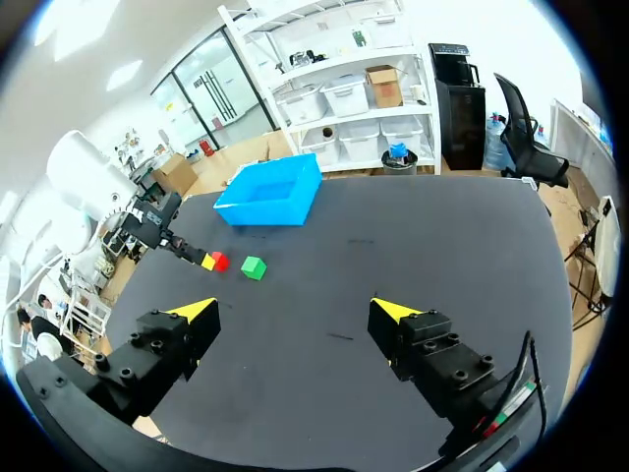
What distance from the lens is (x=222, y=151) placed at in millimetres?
3736

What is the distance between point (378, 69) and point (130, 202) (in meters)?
1.438

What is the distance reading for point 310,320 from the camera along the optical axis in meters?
0.279

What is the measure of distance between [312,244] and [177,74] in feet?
15.749

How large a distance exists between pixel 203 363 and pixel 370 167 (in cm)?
155.9

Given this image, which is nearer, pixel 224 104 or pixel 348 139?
pixel 348 139

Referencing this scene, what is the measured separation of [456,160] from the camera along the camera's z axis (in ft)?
4.094

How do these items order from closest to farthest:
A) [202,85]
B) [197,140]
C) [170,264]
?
[170,264]
[202,85]
[197,140]

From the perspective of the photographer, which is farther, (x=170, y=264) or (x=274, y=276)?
(x=170, y=264)

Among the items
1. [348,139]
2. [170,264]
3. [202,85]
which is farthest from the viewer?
[202,85]

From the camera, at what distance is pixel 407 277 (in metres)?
0.263

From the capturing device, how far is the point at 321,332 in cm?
25.9

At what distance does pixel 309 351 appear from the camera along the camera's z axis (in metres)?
0.246

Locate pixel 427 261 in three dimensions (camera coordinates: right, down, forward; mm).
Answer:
(182, 46, 264)

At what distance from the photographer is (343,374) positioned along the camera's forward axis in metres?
0.208

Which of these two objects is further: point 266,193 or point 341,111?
point 341,111

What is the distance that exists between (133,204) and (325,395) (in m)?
0.398

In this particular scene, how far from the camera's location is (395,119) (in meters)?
1.315

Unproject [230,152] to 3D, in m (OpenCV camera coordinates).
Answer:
(-1.321, -1.400, 3.455)

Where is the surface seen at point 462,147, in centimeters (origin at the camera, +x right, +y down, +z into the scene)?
(120.7, -61.9, 114.0)

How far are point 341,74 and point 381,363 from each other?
1.875 metres

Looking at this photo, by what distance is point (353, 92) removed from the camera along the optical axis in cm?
105.4

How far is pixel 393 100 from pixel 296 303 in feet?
4.346
